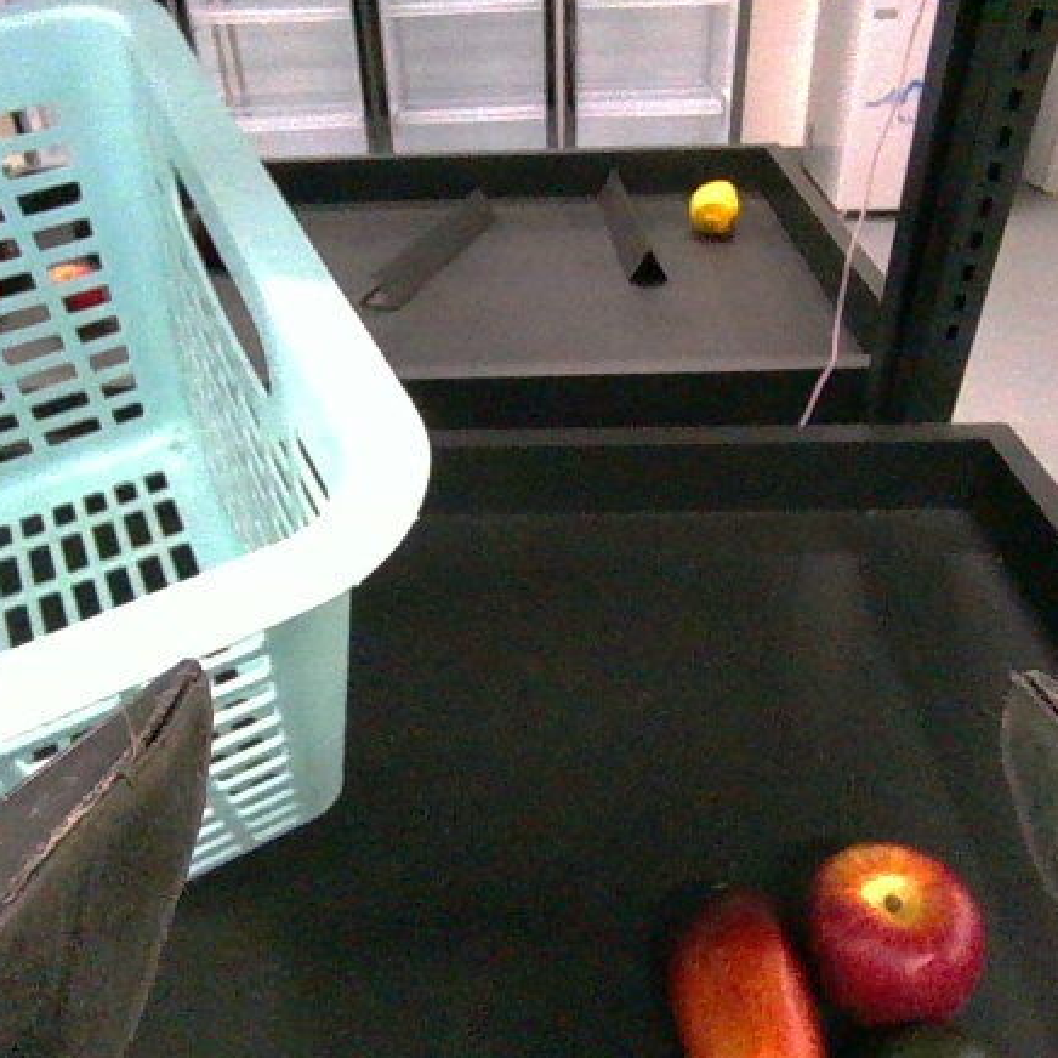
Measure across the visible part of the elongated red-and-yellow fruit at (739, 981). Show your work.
Physical size: about 6.2 cm
Edge pixels: (669, 999), (802, 967)
Size in the image = sqrt((802 - 669)^2 + (999 - 967)^2) = 137 px
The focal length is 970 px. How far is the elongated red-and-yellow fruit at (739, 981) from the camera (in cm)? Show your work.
Depth = focal length * physical size / size in the image = 970 * 6.2 / 137 = 43.9 cm
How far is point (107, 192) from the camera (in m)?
0.370
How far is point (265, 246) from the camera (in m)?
0.247
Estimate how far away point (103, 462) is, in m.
0.448
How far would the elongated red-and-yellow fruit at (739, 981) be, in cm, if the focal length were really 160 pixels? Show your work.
Depth = focal length * physical size / size in the image = 160 * 6.2 / 137 = 7.2 cm
